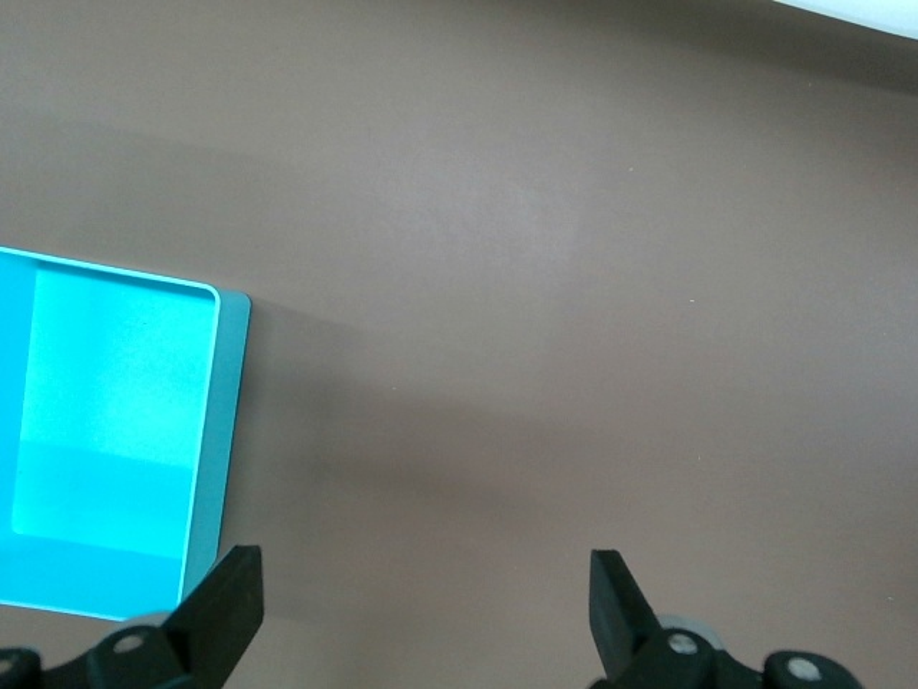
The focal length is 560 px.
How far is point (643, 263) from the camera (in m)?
0.571
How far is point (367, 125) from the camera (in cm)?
55.2
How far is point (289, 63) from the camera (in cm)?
54.5
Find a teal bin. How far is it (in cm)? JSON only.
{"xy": [122, 359], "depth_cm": 57.9}
